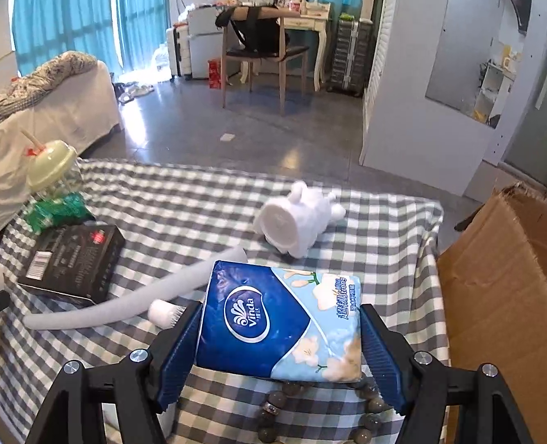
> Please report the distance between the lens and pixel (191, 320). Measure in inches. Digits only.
4
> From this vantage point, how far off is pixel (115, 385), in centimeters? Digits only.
5
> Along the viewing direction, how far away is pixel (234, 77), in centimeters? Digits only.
223
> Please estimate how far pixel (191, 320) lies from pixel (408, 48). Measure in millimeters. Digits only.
1115
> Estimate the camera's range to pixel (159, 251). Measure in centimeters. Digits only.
21
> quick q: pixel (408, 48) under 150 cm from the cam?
yep
